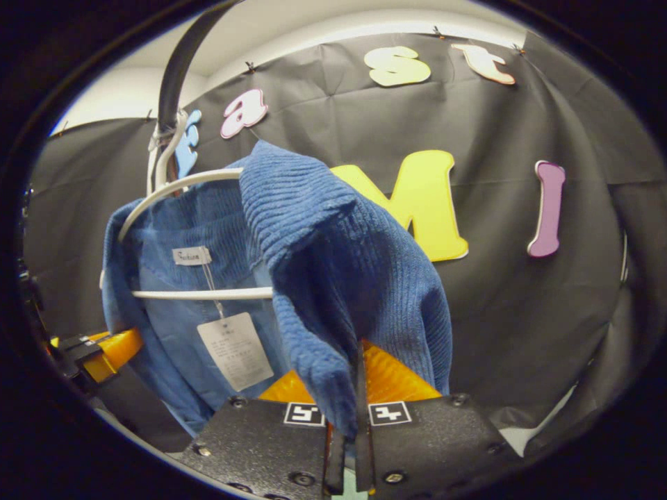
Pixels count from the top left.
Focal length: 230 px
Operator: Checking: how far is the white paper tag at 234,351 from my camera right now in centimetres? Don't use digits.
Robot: Fifteen centimetres
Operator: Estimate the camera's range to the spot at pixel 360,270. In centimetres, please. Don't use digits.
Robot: Twelve centimetres
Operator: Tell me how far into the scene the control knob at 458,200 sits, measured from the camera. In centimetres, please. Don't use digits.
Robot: Not found
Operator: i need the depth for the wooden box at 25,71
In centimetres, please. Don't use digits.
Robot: Not visible
